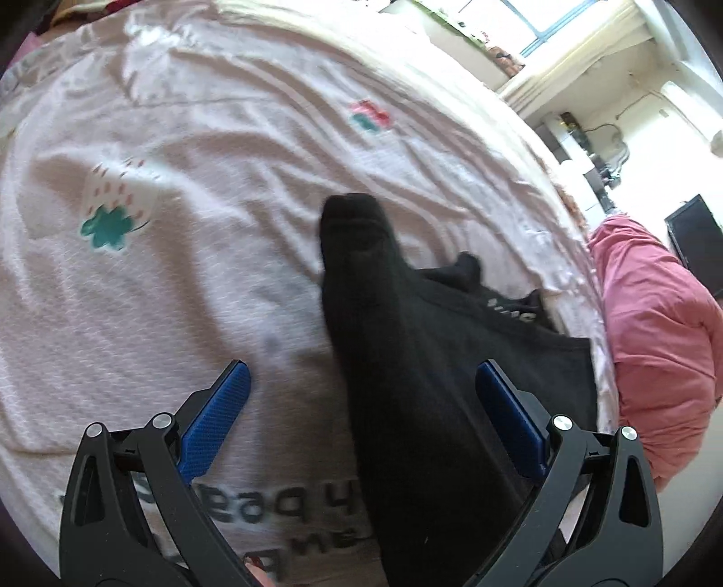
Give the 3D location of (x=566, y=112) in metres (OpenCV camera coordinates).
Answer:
(2.217, -1.896, 1.926)

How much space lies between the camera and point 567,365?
0.270 meters

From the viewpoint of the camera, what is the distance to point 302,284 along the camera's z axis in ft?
0.504

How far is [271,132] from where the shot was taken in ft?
0.583

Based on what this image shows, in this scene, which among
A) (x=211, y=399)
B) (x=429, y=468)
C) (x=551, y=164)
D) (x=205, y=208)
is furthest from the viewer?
(x=551, y=164)

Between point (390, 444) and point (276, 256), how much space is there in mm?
114

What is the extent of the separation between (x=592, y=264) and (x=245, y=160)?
85.2 cm

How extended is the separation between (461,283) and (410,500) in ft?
0.516

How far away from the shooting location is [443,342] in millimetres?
170

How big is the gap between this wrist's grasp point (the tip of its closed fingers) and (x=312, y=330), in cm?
3.3

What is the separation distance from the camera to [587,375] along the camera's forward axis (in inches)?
11.09

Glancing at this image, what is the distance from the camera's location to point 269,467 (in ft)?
0.333

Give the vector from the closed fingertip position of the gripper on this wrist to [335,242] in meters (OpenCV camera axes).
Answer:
(-0.012, -0.058, 0.007)

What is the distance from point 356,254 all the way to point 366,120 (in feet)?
0.676

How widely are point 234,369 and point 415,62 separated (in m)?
0.807

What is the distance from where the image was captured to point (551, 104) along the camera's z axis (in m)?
1.900

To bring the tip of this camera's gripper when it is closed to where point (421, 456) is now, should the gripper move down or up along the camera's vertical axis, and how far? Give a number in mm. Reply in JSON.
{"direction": "down", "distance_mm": 43}

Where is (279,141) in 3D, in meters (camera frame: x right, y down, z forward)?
(-0.060, -0.108, 0.178)

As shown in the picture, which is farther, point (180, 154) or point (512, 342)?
point (512, 342)

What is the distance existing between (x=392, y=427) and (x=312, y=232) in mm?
120

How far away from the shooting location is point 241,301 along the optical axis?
0.128 meters

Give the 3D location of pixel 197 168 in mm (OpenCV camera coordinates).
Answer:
(-102, -75, 140)

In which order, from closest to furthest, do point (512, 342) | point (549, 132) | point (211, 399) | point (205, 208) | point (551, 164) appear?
point (211, 399)
point (205, 208)
point (512, 342)
point (551, 164)
point (549, 132)

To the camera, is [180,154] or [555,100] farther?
[555,100]

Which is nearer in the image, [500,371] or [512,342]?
[500,371]

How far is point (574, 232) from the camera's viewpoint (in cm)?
61.6

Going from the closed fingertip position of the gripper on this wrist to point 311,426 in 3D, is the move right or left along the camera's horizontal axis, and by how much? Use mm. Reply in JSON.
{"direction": "left", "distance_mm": 24}
